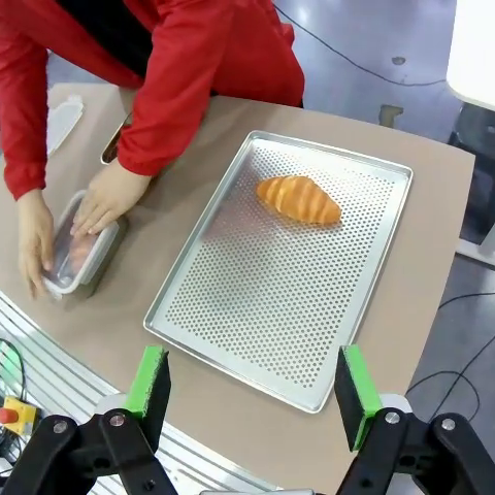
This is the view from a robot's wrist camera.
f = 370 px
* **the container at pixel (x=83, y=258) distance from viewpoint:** 62 centimeters
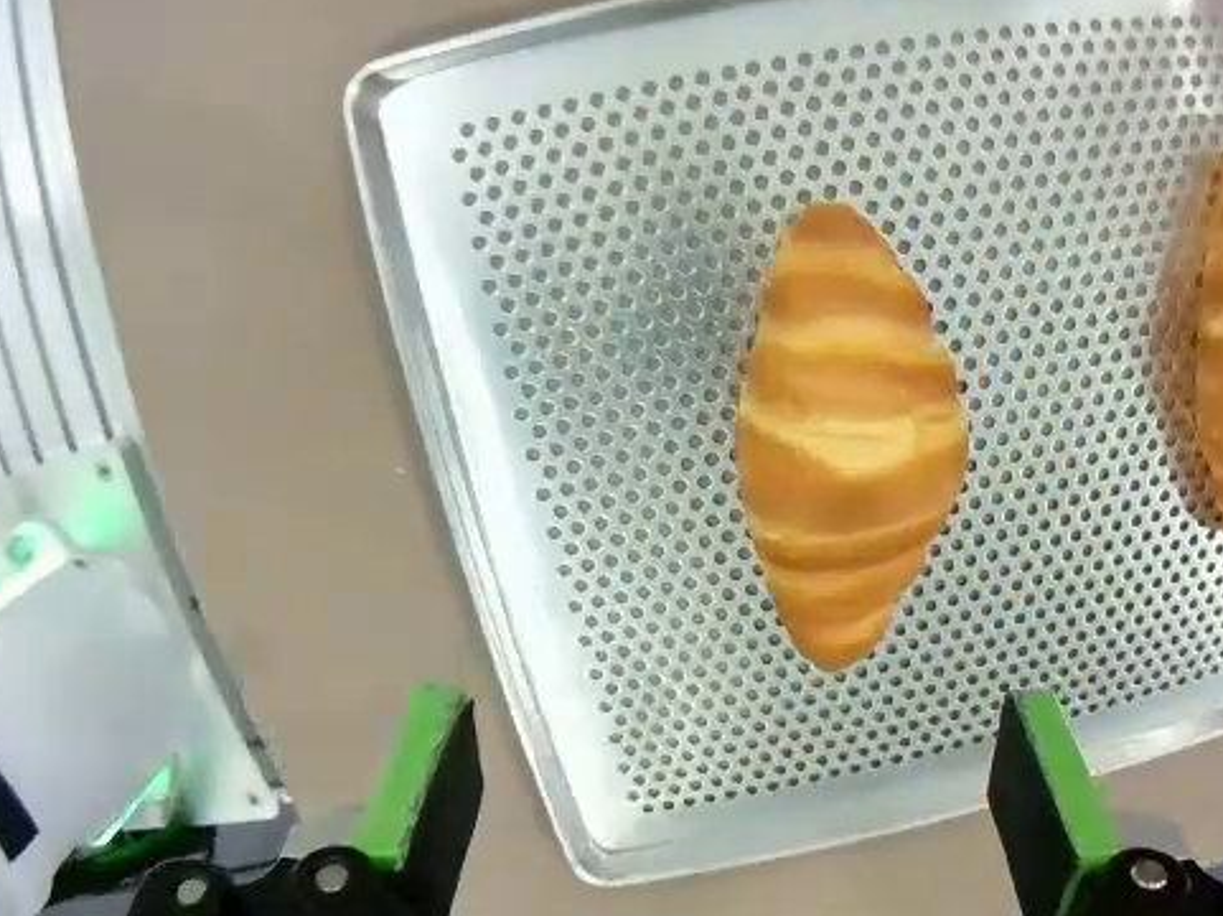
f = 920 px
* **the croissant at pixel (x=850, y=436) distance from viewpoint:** 25 centimeters
